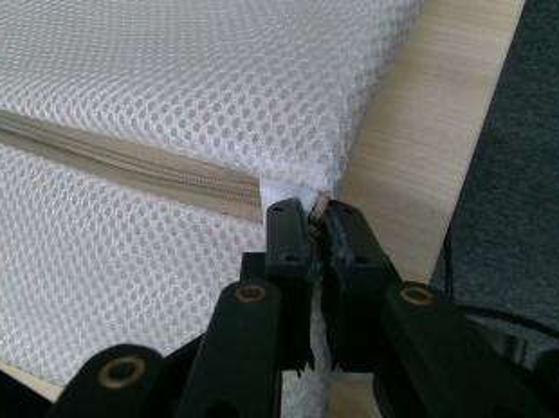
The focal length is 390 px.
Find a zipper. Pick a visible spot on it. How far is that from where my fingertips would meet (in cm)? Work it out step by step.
Where the fingertips would meet: at (302, 224), depth ≈ 11.2 cm
Zipper: at (164, 173), depth ≈ 14.7 cm
Forward = object depth − fingertip depth = 14.7 − 11.2 = 3.5 cm
Right of the fingertips ≈ -4.9 cm
Down from the fingertips ≈ -1.7 cm
Straight-line distance = √(forward² + right² + down²) = √(3.5² + (-4.9)² + (-1.7)²) = 6.3 cm
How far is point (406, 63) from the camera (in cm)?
16.3
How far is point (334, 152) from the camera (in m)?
0.101
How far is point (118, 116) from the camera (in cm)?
14.1
